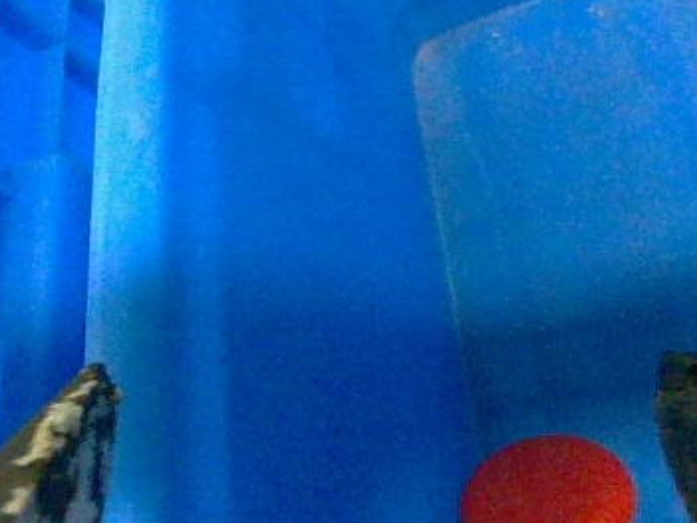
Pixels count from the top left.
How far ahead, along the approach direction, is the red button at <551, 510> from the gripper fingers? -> 1.0 centimetres
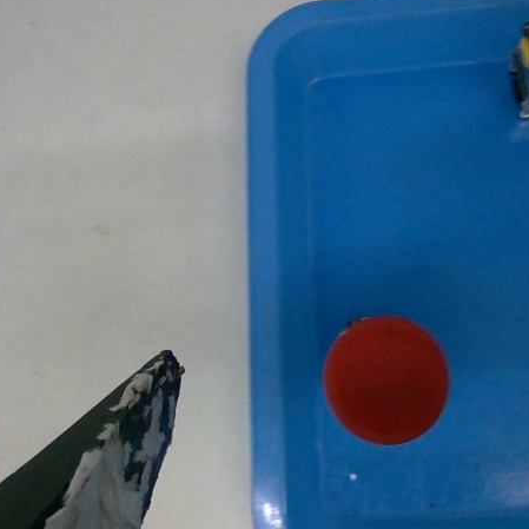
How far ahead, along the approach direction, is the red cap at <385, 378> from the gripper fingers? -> 2.9 centimetres
